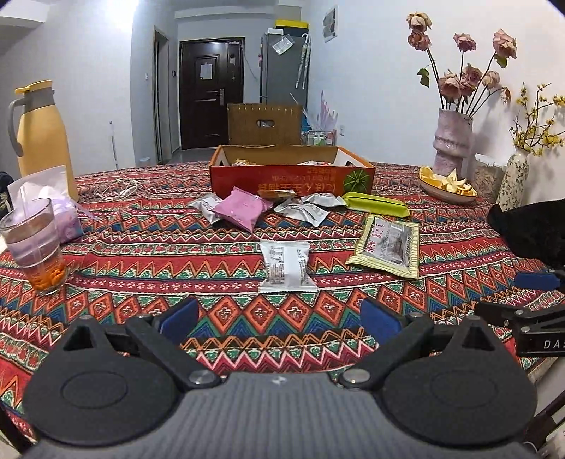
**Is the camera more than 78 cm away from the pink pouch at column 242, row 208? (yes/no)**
No.

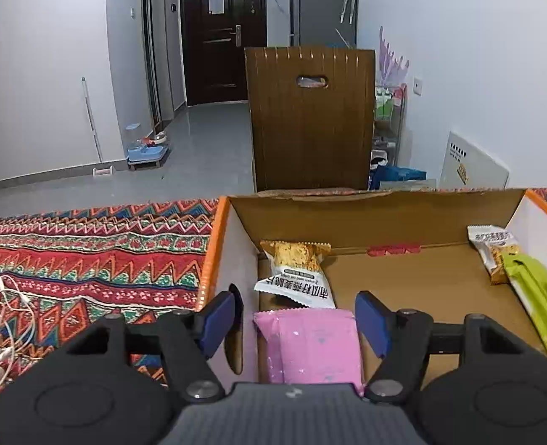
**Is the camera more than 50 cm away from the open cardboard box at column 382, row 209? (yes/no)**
No.

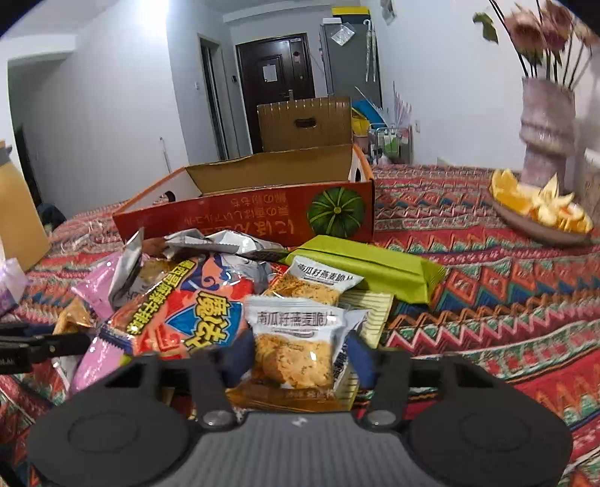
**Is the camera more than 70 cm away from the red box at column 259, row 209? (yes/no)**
No.

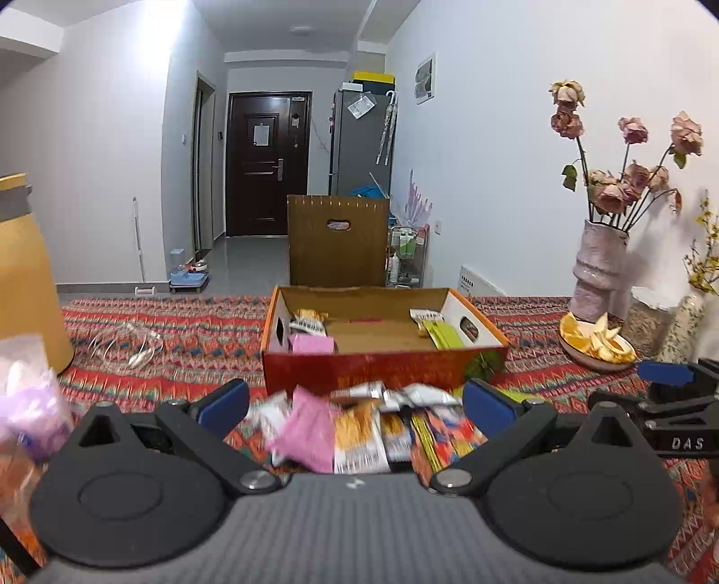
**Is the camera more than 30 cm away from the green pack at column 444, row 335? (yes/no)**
Yes.

